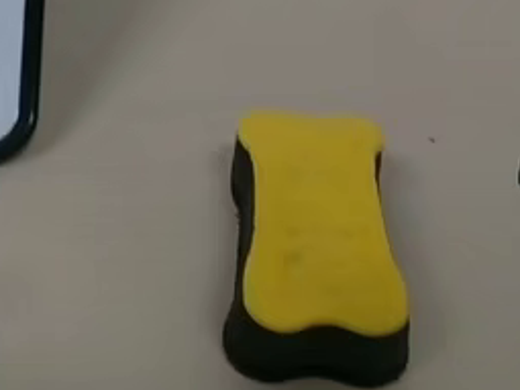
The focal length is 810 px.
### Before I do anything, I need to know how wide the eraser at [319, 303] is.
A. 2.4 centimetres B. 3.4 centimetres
B

